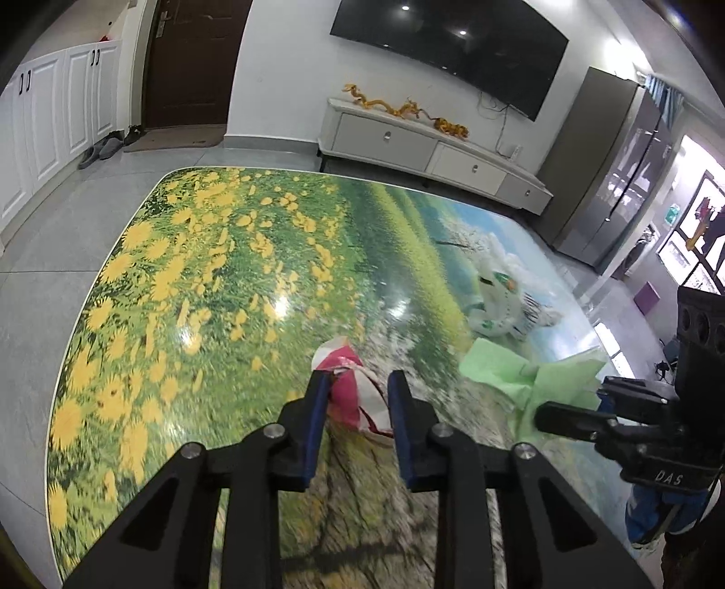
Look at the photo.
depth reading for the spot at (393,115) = 135cm.
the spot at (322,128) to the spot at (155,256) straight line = 158cm.
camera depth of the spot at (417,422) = 8cm.
